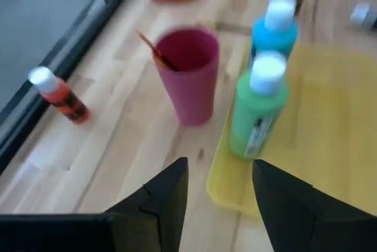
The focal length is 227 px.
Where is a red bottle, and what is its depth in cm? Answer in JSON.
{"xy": [58, 94], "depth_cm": 30.4}
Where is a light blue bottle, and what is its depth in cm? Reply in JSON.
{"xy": [274, 35], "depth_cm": 23.8}
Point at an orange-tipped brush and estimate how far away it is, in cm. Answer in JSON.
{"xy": [158, 54], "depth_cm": 25.4}
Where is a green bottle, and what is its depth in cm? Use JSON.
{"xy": [258, 111], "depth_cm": 20.7}
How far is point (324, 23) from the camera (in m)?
0.439
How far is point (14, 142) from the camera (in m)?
0.344
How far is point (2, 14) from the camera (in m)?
1.532
